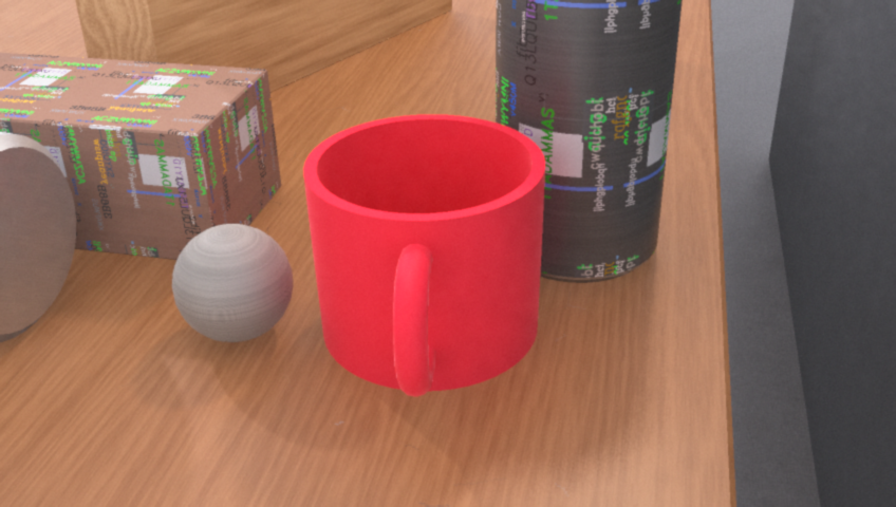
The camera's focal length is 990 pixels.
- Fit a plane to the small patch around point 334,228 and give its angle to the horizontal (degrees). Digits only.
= 89
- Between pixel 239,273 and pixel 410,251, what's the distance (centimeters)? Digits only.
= 7.0
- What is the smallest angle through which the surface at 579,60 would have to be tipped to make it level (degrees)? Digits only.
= 90
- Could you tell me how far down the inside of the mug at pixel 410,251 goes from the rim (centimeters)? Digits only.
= 6.3
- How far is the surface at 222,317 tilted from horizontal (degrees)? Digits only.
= 89
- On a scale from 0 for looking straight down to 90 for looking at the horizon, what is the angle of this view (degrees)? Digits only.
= 59
